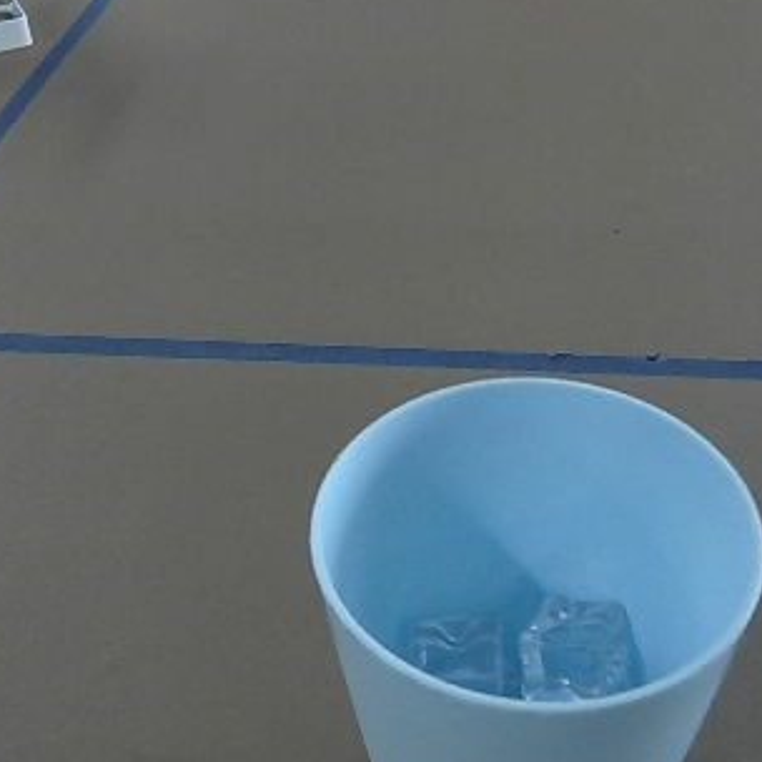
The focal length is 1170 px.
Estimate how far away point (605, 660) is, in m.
0.24
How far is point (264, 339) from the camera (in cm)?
38.3
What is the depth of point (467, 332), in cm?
38.7
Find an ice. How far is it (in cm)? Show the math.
Pixel: (577, 647)
Edge pixels: (520, 647), (635, 647)
Size in the image = 635 - 520 = 115 px
Real size ~ 2.4 cm
Distance = focal length * real size / size in the image = 1170 * 2.4 / 115 = 24.4 cm
